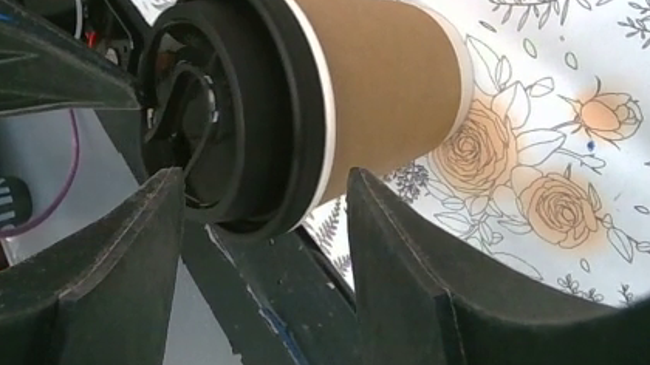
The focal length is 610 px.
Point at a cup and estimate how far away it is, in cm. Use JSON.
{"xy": [277, 88], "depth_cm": 17.3}
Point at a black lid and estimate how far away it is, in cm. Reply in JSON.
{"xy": [229, 78], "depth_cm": 17.0}
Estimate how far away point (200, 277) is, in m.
0.431
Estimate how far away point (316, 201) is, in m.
0.184
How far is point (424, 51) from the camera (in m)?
0.221
